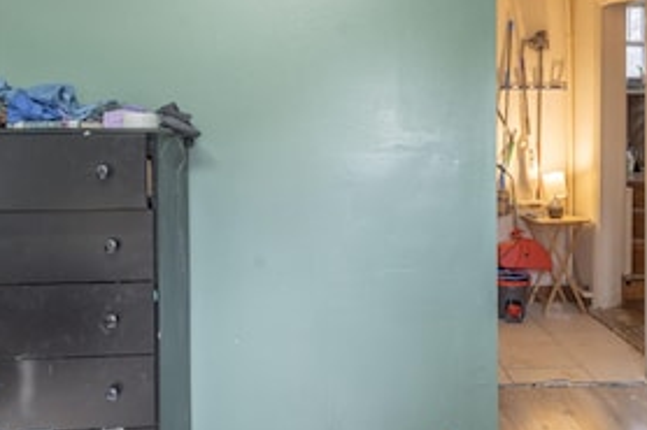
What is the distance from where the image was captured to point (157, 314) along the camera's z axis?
5.87 feet

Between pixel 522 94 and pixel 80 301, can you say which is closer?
pixel 80 301

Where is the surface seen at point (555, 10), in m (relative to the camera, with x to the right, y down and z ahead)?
(1.90, -1.67, 4.12)

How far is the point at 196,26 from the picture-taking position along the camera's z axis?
2079 mm

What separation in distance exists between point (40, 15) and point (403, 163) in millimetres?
1470

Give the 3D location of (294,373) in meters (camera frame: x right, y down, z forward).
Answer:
(-0.09, 0.58, 2.19)

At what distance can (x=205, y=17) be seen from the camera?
2.07 m

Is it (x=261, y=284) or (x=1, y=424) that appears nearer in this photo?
(x=1, y=424)

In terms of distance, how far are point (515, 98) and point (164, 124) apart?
3.29 metres

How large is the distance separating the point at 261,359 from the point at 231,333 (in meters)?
0.15

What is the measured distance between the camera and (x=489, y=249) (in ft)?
6.81

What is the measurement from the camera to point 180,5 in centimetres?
208

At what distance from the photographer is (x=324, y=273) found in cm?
215

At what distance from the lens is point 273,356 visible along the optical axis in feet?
7.19

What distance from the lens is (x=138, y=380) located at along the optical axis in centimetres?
180

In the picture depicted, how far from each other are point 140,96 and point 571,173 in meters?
3.43

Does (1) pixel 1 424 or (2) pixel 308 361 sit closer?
(1) pixel 1 424

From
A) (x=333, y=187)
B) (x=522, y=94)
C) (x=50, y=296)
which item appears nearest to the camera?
(x=50, y=296)

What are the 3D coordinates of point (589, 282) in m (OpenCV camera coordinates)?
(2.07, 0.50, 4.10)

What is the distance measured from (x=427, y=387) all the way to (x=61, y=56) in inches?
72.9

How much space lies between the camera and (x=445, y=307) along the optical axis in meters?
2.11

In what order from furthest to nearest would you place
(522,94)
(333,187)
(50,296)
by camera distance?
(522,94)
(333,187)
(50,296)

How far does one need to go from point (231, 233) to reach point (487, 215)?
0.98 m
